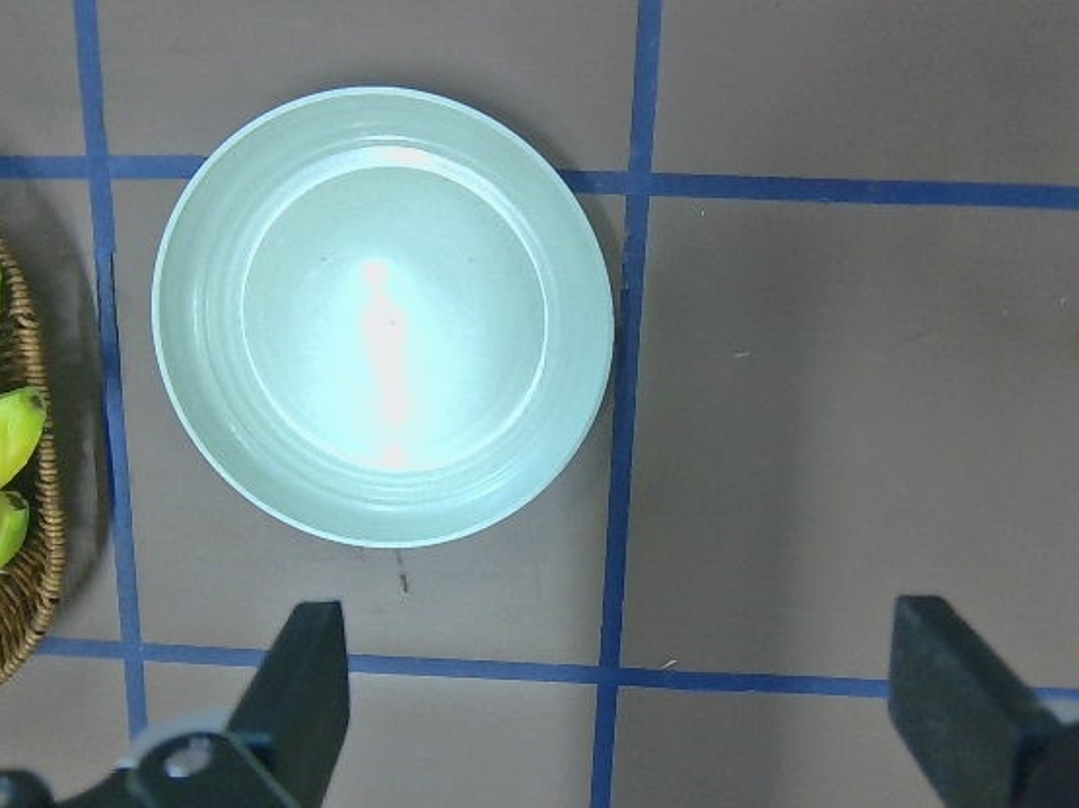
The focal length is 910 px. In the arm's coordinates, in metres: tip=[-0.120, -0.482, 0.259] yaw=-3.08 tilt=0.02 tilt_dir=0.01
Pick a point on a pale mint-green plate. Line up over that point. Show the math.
Pale mint-green plate: pixel (383, 315)
Going straight down, the gripper lands at: (601, 379)
Offset right in the picture ≈ -0.097 m
Offset up in the picture ≈ 0.026 m
Picture right, in the arm's axes = (cos(yaw), sin(yaw)) = (cos(-3.08), sin(-3.08)) = (-0.998, -0.062)
Picture up, in the arm's axes = (-sin(yaw), cos(yaw)) = (0.062, -0.998)
Move = offset right * picture right + offset up * picture up = -0.097 * (-0.998, -0.062) + 0.026 * (0.062, -0.998) = (0.098, -0.020) m
New position = tip + move = (-0.120, -0.482) + (0.098, -0.020) = (-0.022, -0.502) m
Distance to move = sqrt(0.098^2 + (-0.020)^2) = 0.100 m
Lined up already (within 0.02 m)? 0.100 >= 0.02, so no
